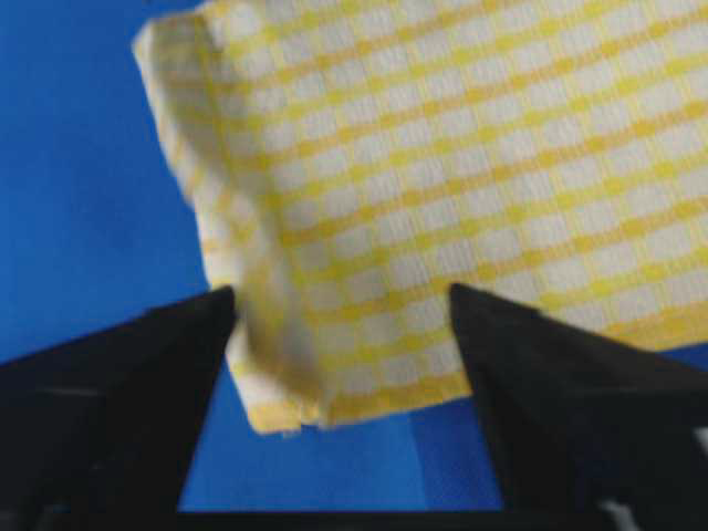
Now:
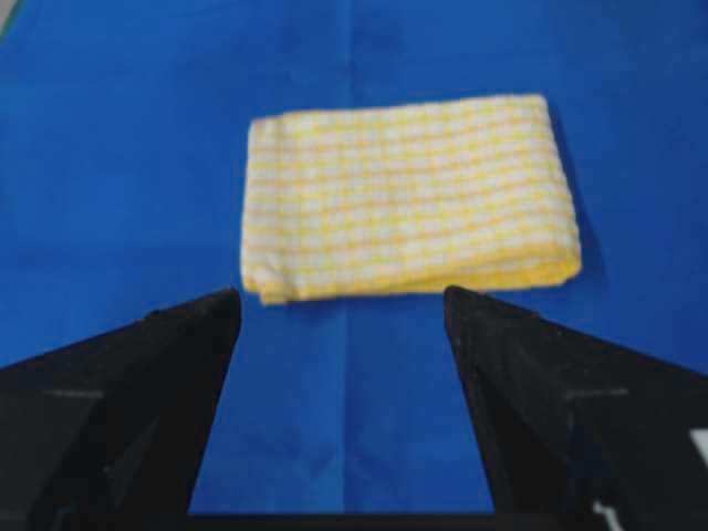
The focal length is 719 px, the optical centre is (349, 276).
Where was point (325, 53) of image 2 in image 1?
out of view
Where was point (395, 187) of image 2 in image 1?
[445, 137]
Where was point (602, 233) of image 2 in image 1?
out of view
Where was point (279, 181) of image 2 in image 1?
[225, 165]
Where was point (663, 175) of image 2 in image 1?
out of view
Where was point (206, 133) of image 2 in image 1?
[77, 65]
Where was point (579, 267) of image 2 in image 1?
out of view
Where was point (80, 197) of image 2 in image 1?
out of view
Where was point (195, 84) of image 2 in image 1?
out of view
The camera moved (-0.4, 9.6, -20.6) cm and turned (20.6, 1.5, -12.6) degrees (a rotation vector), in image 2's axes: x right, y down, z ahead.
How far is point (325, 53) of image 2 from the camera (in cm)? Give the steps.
In image 1: out of view, so can't triangulate
Depth ~ 51.6 cm
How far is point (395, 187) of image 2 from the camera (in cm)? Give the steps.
In image 1: (445, 137)
Lens distortion: small
With the camera's turn undone = (445, 137) rotated by (-20.6, -1.5, 12.6) degrees = (425, 419)
Disparity in y = 419 - 187 = 232 px
Pixels from centre = 419 - 276 = 143 px
Depth = (focal length * move down - pixels from centre * move ahead) / disparity = (719 * 9.6 - 143 * (-20.6)) / 232 = (6902.4 - (-2945.8)) / 232 = 9848.2 / 232 = 42.4 cm
